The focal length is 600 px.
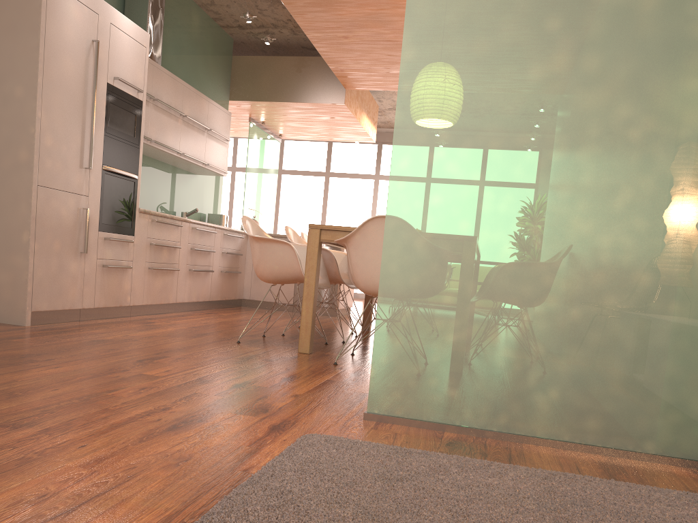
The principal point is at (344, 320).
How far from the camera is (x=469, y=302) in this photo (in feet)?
6.96

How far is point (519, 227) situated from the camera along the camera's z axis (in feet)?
6.78

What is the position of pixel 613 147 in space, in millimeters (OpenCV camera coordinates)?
(887, -570, 1986)

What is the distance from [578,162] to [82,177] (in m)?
3.46

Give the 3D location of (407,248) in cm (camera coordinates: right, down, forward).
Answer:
(23, -26, 216)

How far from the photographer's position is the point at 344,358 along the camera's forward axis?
12.3ft

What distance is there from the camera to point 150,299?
5.25 m

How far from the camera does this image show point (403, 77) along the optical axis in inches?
83.8

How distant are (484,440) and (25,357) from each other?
2.12 m

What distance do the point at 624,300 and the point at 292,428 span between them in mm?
1188

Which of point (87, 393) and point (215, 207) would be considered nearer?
point (87, 393)

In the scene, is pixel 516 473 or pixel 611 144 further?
pixel 611 144

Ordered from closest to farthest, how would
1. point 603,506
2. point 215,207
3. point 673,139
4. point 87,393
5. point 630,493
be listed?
point 603,506 → point 630,493 → point 673,139 → point 87,393 → point 215,207

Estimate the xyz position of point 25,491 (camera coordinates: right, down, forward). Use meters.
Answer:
(-0.69, 0.37, 1.31)

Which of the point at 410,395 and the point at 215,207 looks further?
the point at 215,207

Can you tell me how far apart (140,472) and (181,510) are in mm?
251

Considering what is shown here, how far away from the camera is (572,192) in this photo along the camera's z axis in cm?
202

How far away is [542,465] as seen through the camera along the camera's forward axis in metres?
1.86

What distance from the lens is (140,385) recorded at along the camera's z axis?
246 cm

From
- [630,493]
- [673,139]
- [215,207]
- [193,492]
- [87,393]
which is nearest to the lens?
[193,492]

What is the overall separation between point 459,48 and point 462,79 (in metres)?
0.11

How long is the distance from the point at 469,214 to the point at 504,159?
0.22 meters

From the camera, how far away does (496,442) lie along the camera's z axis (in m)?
2.08
